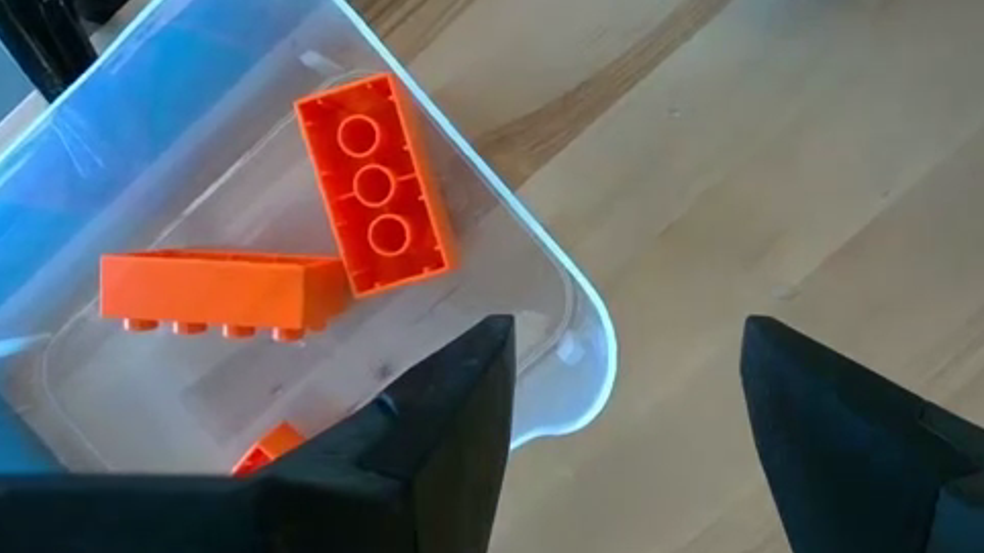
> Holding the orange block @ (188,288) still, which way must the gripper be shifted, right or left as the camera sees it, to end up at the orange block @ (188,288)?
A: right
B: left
B: left
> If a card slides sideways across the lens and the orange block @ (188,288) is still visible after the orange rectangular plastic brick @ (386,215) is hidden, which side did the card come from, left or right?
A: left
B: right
B: right
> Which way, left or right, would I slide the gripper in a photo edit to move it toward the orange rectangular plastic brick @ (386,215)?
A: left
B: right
A: left
